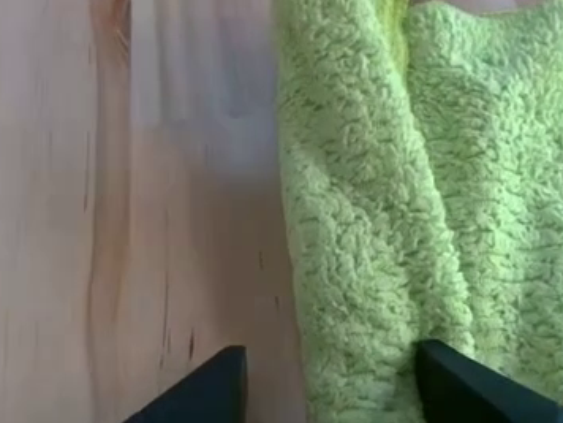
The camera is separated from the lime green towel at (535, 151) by 14.2 cm.
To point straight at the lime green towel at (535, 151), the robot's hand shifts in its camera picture up.
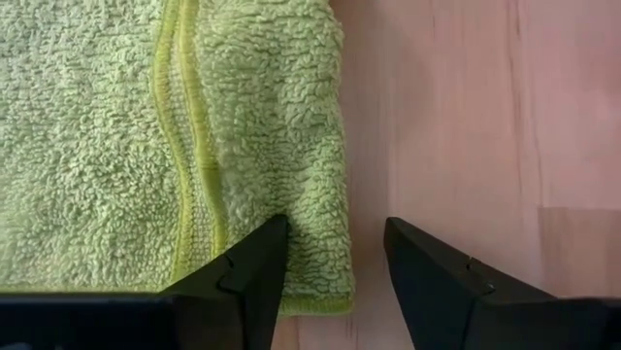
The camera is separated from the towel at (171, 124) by 10.4 cm.
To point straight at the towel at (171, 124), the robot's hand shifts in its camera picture up.
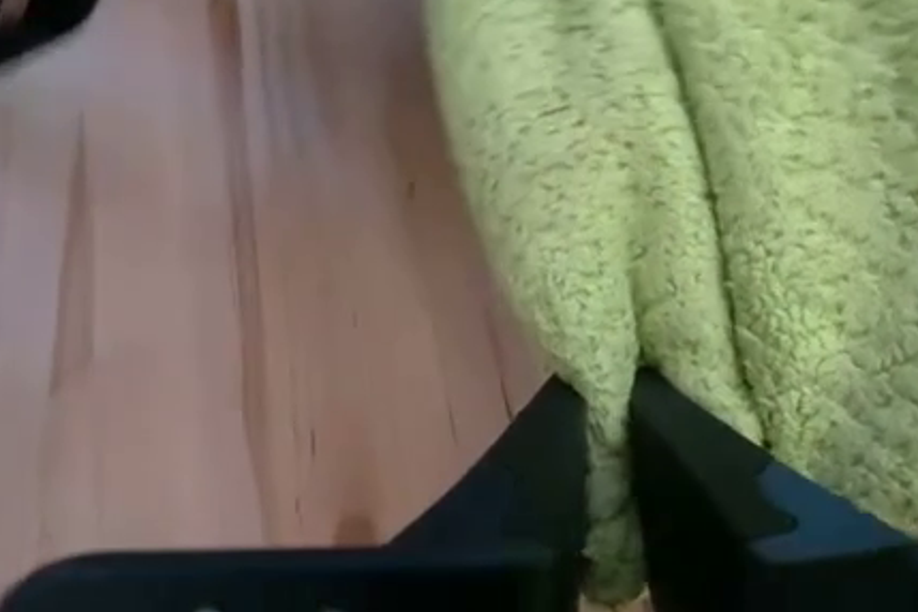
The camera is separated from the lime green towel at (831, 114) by 11.2 cm.
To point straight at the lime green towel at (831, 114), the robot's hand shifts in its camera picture up.
